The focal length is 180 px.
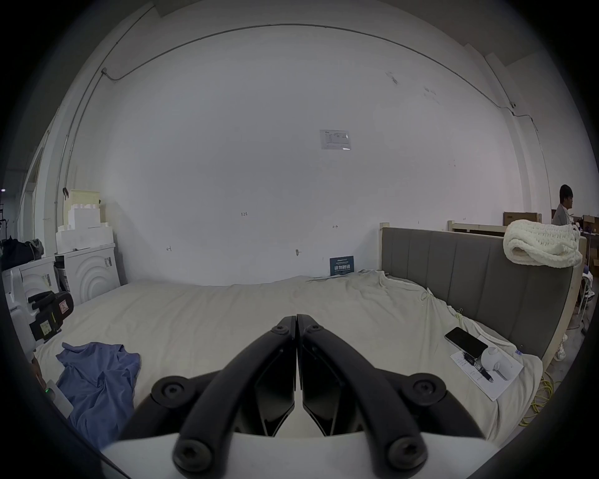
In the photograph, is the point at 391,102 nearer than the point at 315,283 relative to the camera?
No

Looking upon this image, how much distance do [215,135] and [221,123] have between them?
0.101m

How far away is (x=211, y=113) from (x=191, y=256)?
111.9cm

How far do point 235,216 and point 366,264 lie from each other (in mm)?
989

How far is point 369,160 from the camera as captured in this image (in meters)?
1.175

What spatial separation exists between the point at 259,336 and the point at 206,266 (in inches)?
32.40

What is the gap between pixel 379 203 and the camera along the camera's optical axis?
3.973 ft

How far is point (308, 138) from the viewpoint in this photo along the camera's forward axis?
1.128 metres

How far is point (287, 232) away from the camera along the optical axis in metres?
1.180

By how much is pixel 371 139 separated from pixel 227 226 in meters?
1.251

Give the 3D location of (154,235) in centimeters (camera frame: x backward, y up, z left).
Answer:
(-109.6, 3.3, 114.3)

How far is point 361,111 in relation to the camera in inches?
44.44

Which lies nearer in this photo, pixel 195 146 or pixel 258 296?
pixel 258 296

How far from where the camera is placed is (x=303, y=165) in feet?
3.757

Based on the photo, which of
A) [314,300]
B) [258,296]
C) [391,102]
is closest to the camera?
[314,300]

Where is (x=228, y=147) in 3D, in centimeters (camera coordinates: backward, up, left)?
(-108.6, 65.7, 50.4)

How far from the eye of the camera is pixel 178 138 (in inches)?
40.71

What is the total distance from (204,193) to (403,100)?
75.56 inches

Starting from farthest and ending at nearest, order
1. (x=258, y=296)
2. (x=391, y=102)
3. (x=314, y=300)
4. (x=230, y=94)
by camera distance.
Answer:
(x=391, y=102)
(x=230, y=94)
(x=258, y=296)
(x=314, y=300)

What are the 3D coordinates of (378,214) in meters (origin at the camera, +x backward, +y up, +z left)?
(-1.218, 0.190, -0.580)

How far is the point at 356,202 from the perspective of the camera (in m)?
1.199

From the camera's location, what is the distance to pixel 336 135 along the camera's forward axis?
1141mm

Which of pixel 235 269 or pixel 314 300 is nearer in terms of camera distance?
pixel 314 300
